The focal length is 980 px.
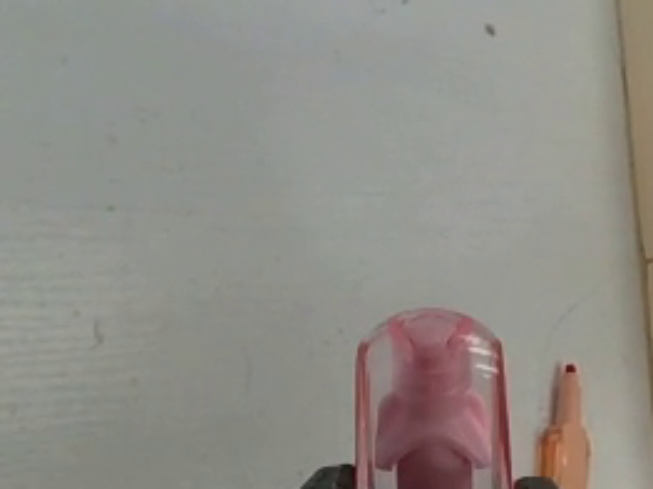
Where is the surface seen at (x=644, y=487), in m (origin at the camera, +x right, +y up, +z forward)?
(0.167, -0.127, 0.486)

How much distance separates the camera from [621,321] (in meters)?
0.500

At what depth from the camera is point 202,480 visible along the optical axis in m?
0.330

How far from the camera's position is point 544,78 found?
0.497 metres

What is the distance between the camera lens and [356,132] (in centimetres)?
40.8

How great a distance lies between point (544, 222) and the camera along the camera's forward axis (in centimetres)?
47.5

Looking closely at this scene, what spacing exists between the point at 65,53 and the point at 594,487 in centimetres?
30.4

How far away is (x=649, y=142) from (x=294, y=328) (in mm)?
261

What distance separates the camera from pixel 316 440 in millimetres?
362

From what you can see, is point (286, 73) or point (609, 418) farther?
point (609, 418)

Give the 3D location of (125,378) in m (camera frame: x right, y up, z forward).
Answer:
(-0.064, -0.044, 0.322)

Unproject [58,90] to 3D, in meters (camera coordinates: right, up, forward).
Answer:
(-0.082, 0.047, 0.331)

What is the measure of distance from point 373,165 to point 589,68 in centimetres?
17.7

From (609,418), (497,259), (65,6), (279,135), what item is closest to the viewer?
(65,6)

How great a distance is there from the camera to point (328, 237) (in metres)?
0.388

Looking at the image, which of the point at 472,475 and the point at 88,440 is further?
the point at 88,440

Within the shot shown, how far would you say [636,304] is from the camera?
0.512m

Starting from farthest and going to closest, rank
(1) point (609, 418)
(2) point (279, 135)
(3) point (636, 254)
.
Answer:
(3) point (636, 254)
(1) point (609, 418)
(2) point (279, 135)

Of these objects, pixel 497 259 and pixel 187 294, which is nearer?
pixel 187 294

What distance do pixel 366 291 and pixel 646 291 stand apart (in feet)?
0.666

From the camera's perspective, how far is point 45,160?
323 mm

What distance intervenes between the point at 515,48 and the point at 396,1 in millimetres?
79

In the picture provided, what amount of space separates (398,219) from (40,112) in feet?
0.489
